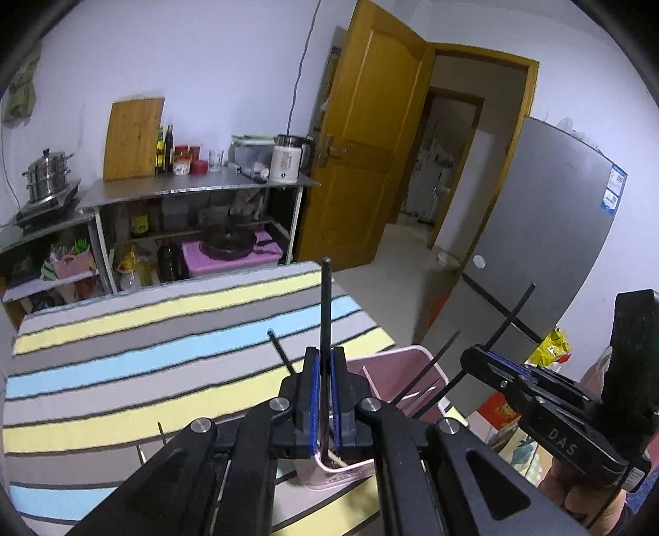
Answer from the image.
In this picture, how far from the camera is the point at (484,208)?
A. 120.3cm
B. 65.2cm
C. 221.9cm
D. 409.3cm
C
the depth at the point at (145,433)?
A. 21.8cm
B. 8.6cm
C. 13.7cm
A
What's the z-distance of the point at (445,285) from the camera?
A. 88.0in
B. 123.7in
A
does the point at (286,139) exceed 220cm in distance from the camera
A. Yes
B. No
B
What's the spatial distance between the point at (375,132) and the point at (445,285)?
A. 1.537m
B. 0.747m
A
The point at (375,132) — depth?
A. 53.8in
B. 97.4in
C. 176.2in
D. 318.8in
A
